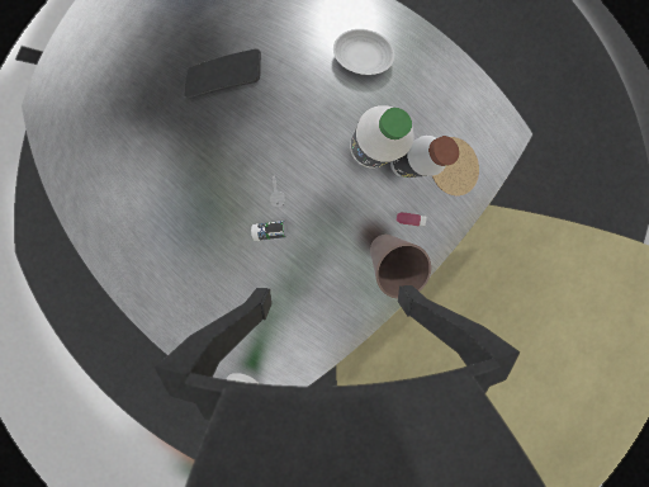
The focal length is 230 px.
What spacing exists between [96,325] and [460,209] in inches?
117.96

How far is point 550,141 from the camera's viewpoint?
0.94 meters

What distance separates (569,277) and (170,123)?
890 mm

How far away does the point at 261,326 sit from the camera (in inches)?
15.72

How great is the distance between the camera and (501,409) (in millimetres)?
273

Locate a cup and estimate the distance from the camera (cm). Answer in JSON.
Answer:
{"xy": [398, 264], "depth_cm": 33.7}

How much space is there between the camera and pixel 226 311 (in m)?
0.40

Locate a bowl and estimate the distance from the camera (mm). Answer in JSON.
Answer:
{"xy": [364, 51], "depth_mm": 276}

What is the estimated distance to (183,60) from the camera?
279 mm

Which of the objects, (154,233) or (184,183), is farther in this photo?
(154,233)

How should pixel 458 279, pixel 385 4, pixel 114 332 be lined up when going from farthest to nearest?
pixel 114 332, pixel 458 279, pixel 385 4

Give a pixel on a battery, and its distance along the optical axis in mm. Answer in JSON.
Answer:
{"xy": [269, 231], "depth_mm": 329}

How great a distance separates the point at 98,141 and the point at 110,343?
7.946ft

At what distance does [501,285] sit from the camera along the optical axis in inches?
19.48

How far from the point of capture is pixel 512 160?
0.31 meters

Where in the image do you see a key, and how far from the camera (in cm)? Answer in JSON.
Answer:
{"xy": [276, 195], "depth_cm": 33.9}

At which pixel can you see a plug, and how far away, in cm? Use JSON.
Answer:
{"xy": [411, 218], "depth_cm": 33.4}

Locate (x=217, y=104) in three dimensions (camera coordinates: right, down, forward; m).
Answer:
(-0.180, -0.233, 0.306)

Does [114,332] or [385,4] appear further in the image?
[114,332]

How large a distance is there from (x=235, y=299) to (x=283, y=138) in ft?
0.95

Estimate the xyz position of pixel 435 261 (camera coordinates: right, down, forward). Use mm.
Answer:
(190, 32, 361)

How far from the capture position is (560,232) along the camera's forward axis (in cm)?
37.5

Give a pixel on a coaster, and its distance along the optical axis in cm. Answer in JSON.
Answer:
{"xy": [459, 173], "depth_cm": 31.9}
